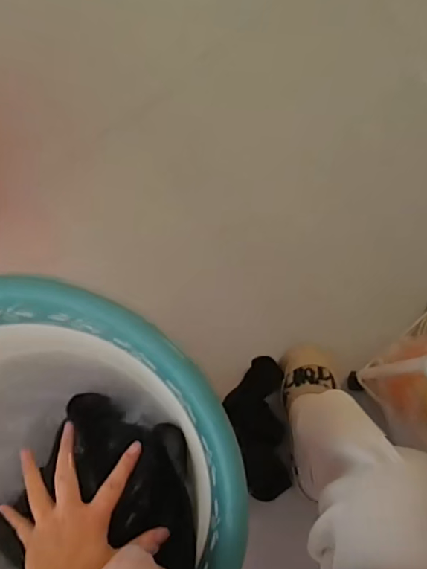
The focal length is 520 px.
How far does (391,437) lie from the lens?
709 mm

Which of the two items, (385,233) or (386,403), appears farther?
(385,233)

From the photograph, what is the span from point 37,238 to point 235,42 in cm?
52.7

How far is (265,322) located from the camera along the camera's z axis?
1.001 metres

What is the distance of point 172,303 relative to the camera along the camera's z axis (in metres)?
1.087

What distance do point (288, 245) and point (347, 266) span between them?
12.1cm

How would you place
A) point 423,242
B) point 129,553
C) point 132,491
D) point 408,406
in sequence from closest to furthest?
point 129,553 < point 132,491 < point 408,406 < point 423,242

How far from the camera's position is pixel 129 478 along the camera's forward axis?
460 mm

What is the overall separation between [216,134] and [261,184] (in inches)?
4.93

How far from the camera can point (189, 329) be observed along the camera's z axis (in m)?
1.074

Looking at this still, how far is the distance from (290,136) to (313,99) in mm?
66

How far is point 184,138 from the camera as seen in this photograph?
3.553 ft

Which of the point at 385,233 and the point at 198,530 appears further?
the point at 385,233

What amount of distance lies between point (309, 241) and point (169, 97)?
370 millimetres

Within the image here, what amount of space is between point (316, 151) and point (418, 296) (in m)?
0.312

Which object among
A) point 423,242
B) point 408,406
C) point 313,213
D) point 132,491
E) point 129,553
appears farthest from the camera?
point 313,213

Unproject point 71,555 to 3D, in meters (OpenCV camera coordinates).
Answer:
(-0.126, 0.237, 0.418)

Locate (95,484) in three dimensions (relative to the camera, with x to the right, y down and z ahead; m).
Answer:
(-0.111, 0.188, 0.464)

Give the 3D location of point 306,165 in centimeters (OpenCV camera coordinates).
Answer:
(16.5, -19.0, 98.4)

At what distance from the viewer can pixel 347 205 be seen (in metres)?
0.936

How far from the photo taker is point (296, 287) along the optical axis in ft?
3.224

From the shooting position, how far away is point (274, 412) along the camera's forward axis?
761 millimetres

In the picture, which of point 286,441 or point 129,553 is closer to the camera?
point 129,553
